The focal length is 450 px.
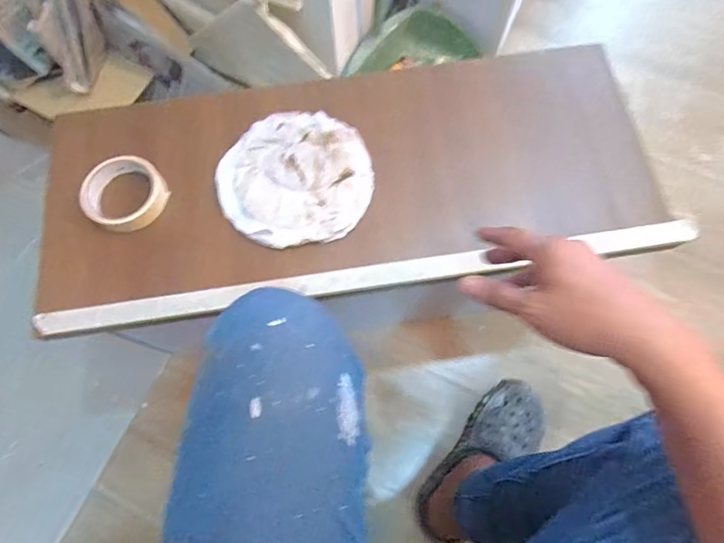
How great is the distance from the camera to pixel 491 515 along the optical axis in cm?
57.4

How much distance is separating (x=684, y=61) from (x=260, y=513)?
3.775ft

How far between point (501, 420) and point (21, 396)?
2.787 feet

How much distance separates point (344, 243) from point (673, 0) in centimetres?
103.6

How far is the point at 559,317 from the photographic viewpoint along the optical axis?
1.015ft

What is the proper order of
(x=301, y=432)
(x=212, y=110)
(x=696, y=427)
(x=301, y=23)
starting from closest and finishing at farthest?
(x=696, y=427), (x=301, y=432), (x=212, y=110), (x=301, y=23)

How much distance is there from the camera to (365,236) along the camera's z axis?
1.737ft

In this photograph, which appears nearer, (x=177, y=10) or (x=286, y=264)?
(x=286, y=264)

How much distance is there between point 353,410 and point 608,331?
0.199 m

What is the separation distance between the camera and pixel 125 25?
2.292ft

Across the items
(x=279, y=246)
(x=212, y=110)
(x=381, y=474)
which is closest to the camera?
(x=279, y=246)

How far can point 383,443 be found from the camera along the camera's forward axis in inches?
29.69

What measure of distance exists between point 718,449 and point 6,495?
38.51 inches

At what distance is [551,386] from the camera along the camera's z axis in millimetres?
795

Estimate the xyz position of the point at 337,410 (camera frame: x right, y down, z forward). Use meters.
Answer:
(-0.019, 0.110, 0.353)

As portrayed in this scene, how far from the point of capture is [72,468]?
765 mm

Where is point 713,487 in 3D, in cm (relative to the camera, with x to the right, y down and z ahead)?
(20.2, 12.4, 25.5)

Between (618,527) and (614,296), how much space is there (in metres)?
0.192

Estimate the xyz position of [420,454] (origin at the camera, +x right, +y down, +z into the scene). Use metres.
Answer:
(0.100, 0.309, 0.753)

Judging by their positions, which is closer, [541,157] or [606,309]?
[606,309]

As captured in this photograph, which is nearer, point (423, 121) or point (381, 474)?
point (423, 121)

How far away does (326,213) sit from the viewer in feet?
1.733

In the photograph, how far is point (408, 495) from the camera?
28.89 inches
